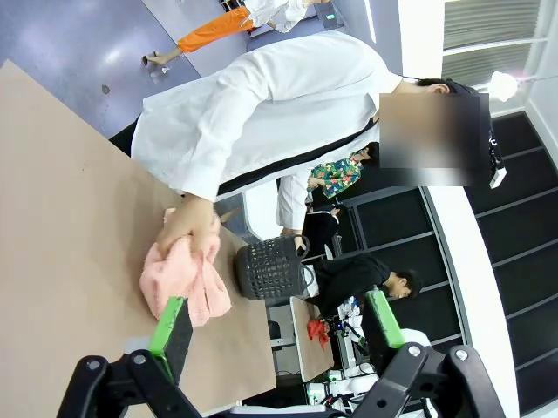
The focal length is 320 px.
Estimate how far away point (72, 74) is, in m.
1.54
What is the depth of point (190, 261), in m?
0.61
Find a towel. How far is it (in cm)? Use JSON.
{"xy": [185, 274], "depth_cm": 59.7}
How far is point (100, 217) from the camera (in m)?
0.55
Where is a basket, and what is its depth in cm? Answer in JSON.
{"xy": [268, 266], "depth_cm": 97.6}
